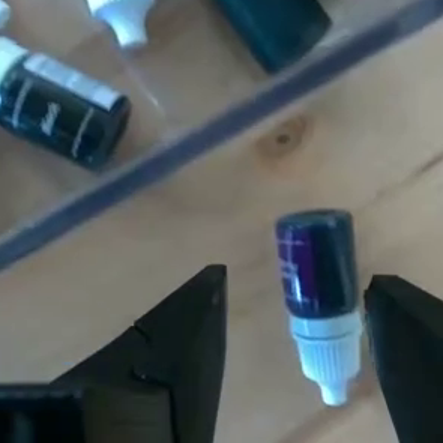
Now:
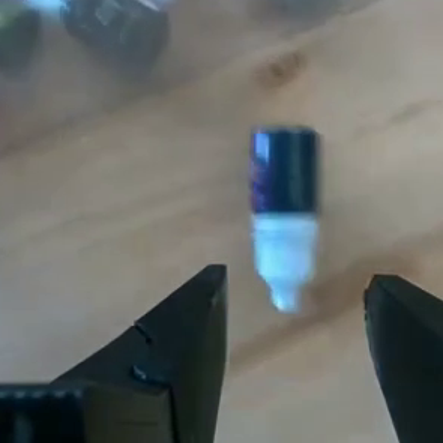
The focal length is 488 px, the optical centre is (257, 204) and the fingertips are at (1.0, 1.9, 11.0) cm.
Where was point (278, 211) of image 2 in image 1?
[322, 315]
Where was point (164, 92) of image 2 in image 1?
[144, 186]
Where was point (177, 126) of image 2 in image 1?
[171, 220]
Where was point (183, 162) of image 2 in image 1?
[185, 259]
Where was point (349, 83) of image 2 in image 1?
[362, 141]
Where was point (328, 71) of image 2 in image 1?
[337, 131]
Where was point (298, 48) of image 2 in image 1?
[300, 111]
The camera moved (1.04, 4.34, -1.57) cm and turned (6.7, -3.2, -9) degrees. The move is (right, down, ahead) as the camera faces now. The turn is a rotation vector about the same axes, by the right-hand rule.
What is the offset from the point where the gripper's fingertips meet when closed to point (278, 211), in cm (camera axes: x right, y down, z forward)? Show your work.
In image 1: (322, 315)
Lens distortion: small
Corrected for the turn = (322, 315) rotated by (-6.7, 3.2, 9) degrees = (329, 389)
Disparity in y = 389 - 211 = 178 px
Pixels from centre = 389 - 204 = 185 px
Depth = (focal length × move down - pixels from centre × move ahead) / disparity = (488 × 4.34 - 185 × (-1.57)) / 178 = (2117.92 - (-290.45)) / 178 = 2408.37 / 178 = 13.5 cm
Right of the camera = (x - centre x) × depth / focal length = (278 - 257) × 13.5 / 488 = 0.6 cm
Down from the camera = (y - centre y) × depth / focal length = (211 - 204) × 13.5 / 488 = 0.2 cm
From the fingertips = (right, down, depth) - fingertips = (0.6, 0.2, 13.5) - (1.0, 1.9, 11.0) = (-0.4, -1.7, 2.5) cm
Would the fingertips close on that exact spot? no
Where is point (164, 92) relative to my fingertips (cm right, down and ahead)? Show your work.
In image 1: (144, 186)
Lens distortion: small
Corrected for the turn = (144, 186) rotated by (-6.7, 3.2, 9) degrees = (172, 228)
Disparity in y = 228 - 92 = 136 px
Pixels from centre = 228 - 204 = 24 px
Depth = (focal length × move down - pixels from centre × move ahead) / disparity = (488 × 4.34 - 24 × (-1.57)) / 136 = (2117.92 - (-37.68)) / 136 = 2155.6 / 136 = 15.8 cm
Right of the camera = (x - centre x) × depth / focal length = (164 - 257) × 15.8 / 488 = -3.0 cm
Down from the camera = (y - centre y) × depth / focal length = (92 - 204) × 15.8 / 488 = -3.6 cm
From the fingertips = (right, down, depth) - fingertips = (-3.0, -3.6, 15.8) - (1.0, 1.9, 11.0) = (-4.0, -5.5, 4.8) cm
Would the fingertips close on that exact spot? no
